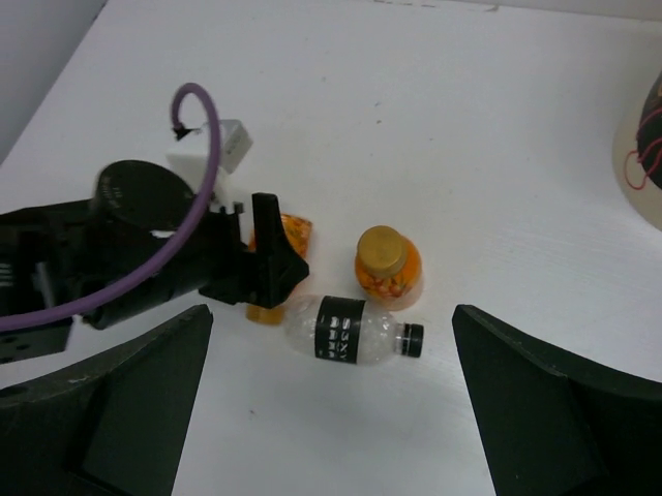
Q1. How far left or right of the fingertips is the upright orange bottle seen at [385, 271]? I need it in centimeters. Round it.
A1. right 4 centimetres

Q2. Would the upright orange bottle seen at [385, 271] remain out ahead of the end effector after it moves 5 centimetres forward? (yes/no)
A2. yes

